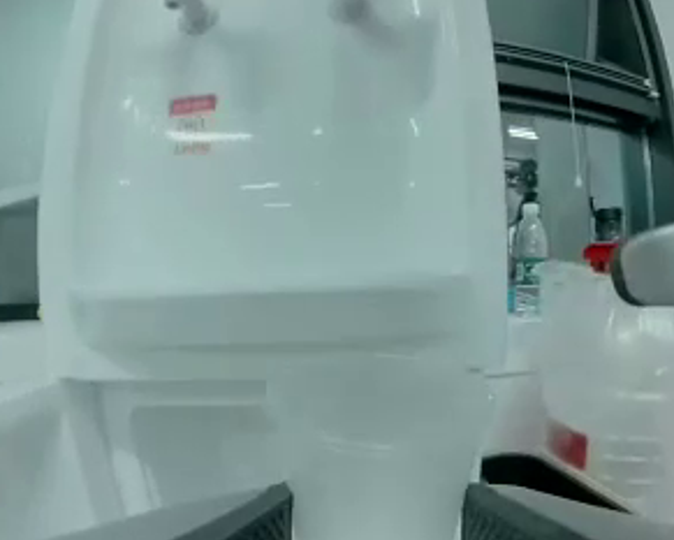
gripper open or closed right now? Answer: It's partly open, with the fingers apart on either side of a translucent cup.
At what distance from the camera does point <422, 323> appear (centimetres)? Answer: The distance between the lens and point <422, 323> is 17.6 centimeters.
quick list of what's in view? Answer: white dispenser with taps, translucent cup, clear bottle, large translucent container, window, gripper fingers
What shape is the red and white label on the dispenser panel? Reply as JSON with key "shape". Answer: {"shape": "rectangular"}
